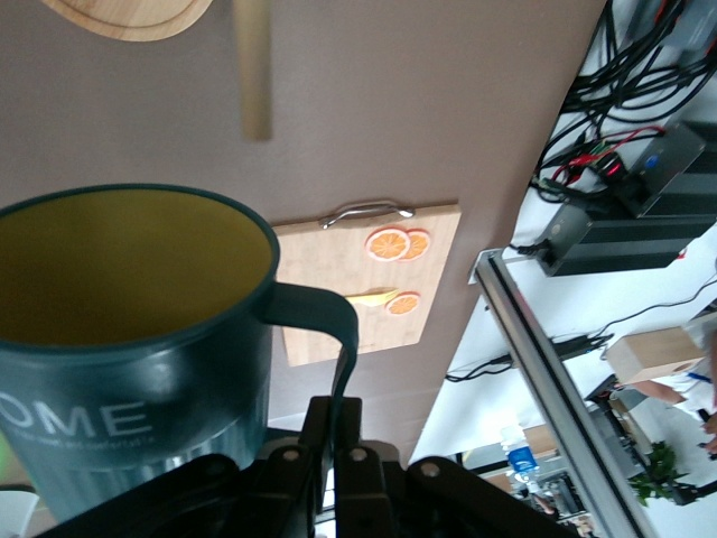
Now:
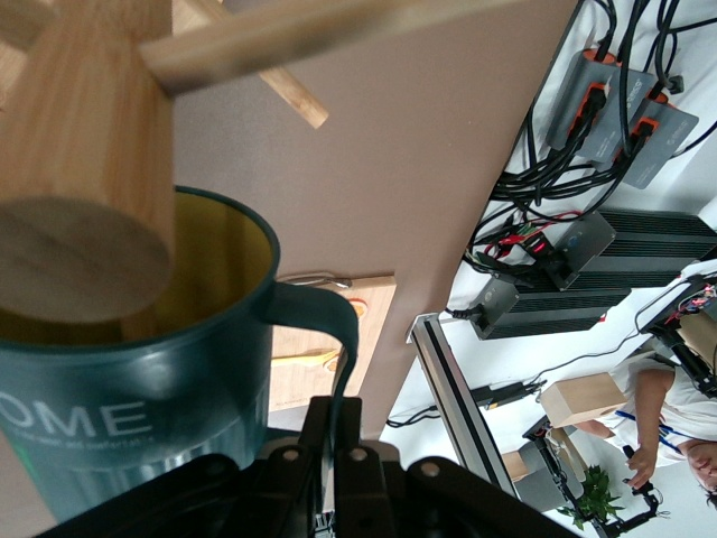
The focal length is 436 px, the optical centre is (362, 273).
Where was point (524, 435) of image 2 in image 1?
[587, 397]
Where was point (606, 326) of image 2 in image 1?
[684, 267]
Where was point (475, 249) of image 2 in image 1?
[543, 174]
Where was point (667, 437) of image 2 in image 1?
out of view
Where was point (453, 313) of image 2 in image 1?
[518, 249]
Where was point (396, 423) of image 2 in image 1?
[455, 377]
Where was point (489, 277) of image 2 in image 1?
[556, 208]
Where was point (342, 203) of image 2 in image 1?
[406, 118]
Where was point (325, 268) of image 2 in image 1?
[387, 195]
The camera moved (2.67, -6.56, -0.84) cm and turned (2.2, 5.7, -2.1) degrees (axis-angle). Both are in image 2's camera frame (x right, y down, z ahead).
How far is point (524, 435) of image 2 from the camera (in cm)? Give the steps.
In image 1: (587, 397)
Lens distortion: small
Without the rotation = (587, 397) rotated by (-2.2, -5.7, 2.1) degrees = (532, 417)
Disparity in y = 417 - 435 = -18 px
Pixels from centre = 417 - 273 = 144 px
Depth = (focal length · move down - pixels from centre · move ahead) / disparity = (436 · (-6.56) - 144 · (-0.84)) / (-18) = (-2860.16 - (-120.96)) / (-18) = -2739.2 / (-18) = 152.2 cm
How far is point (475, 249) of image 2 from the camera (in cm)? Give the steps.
In image 1: (543, 174)
Lens distortion: small
Without the rotation = (543, 174) rotated by (-2.2, -5.7, 2.1) degrees = (496, 200)
Disparity in y = 200 - 249 = -49 px
Pixels from centre = 200 - 273 = -73 px
Depth = (focal length · move down - pixels from centre · move ahead) / disparity = (436 · (-6.56) - (-73) · (-0.84)) / (-49) = (-2860.16 - 61.32) / (-49) = -2921.48 / (-49) = 59.6 cm
